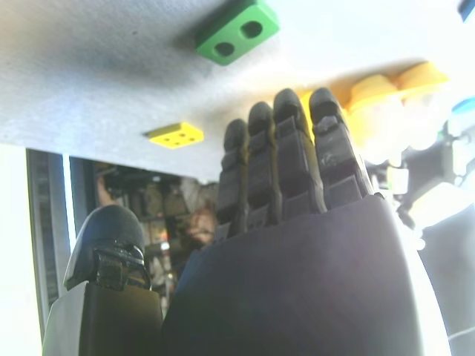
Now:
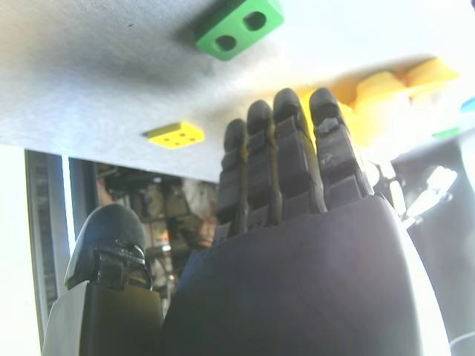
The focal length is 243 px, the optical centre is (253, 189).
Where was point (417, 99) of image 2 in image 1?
[409, 102]
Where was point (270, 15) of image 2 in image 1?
[266, 24]
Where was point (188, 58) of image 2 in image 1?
[189, 63]
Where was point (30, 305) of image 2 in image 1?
[32, 301]
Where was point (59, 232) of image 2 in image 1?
[59, 230]
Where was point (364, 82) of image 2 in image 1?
[358, 85]
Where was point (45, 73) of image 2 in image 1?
[52, 76]
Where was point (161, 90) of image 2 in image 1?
[162, 93]
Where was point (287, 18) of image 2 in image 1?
[284, 27]
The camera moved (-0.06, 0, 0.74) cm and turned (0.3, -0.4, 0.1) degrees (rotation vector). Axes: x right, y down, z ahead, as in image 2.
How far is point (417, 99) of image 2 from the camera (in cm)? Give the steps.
Same point in image 1: (409, 102)
Lens distortion: small
Without the rotation = (409, 102) rotated by (-0.3, 0.4, -0.1) degrees = (411, 103)
Parallax in x = 411 - 417 = -6 px, too small to triangulate
Depth ~ 19.7 cm
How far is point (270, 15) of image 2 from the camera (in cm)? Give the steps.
Same point in image 1: (266, 24)
Lens distortion: small
Without the rotation = (266, 24) rotated by (-0.3, 0.4, -0.1) degrees = (267, 26)
Parallax in y = 26 - 15 = 11 px
Pixels from centre = 26 - 189 = -163 px
Depth = (focal length * move down - pixels from centre * move ahead) / parallax = (243 * 0 - (-163) * 0.74) / 11 = (0 - (-120.62)) / 11 = 120.62 / 11 = 11.0 cm
